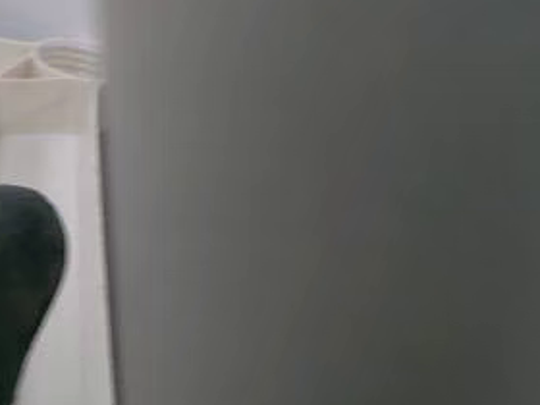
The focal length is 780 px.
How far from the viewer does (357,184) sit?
75 millimetres

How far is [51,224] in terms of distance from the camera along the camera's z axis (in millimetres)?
101

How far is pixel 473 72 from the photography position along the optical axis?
71mm

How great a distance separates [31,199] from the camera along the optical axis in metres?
0.11

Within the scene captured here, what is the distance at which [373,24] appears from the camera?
83 millimetres

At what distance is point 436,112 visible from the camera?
2.80 inches

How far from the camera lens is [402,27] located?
7.8 cm

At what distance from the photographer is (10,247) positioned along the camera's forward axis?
0.08 metres

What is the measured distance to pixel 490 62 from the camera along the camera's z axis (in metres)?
0.07
